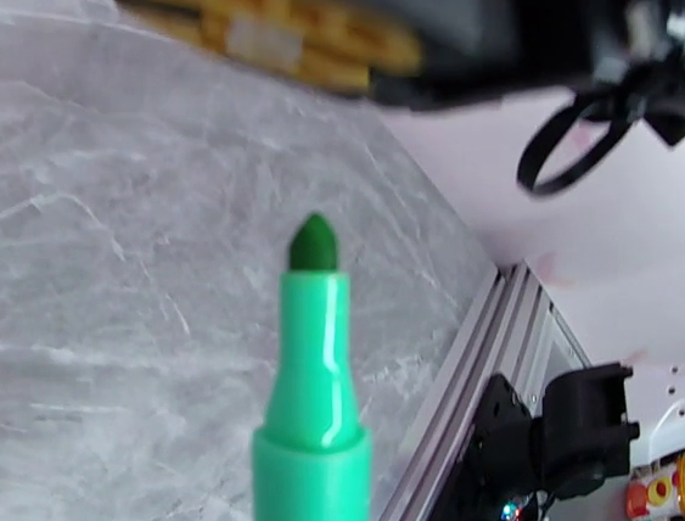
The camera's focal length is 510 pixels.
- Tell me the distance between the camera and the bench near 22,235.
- 25.0cm or so.
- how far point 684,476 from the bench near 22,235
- Close to 77.6cm.
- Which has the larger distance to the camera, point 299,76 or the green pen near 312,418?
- Point 299,76 sits farther back.
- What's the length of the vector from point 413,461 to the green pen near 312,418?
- 34.2cm or so.
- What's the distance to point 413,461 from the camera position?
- That's 36.3cm.
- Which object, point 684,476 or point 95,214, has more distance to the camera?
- Point 684,476 is the farther one.
